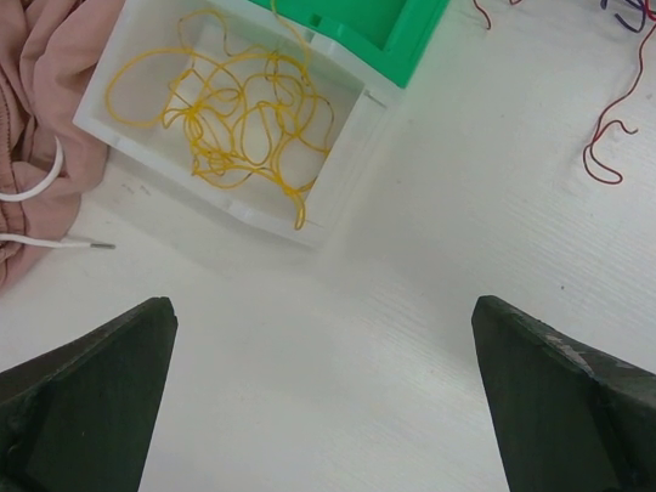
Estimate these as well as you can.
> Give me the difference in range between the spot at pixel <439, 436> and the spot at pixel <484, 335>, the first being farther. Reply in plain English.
Close to 0.239 m.
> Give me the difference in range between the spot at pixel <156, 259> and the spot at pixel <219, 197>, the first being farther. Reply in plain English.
Close to 0.100 m.
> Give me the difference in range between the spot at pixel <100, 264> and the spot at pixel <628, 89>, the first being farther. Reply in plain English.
Close to 0.094 m.
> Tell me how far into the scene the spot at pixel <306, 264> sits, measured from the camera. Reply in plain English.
It's about 0.394 m away.
